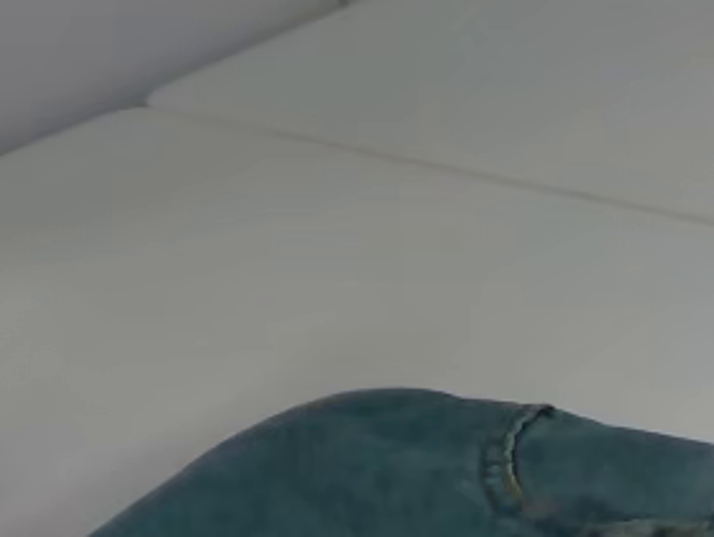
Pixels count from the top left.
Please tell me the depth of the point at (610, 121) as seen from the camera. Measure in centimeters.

78.8 centimeters.

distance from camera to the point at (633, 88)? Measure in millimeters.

825 millimeters.

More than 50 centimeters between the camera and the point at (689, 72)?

Yes.

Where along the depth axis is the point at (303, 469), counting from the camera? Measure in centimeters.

46.1 centimeters.

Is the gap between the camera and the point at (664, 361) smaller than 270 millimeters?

No.

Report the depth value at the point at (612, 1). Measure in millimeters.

981 millimeters.

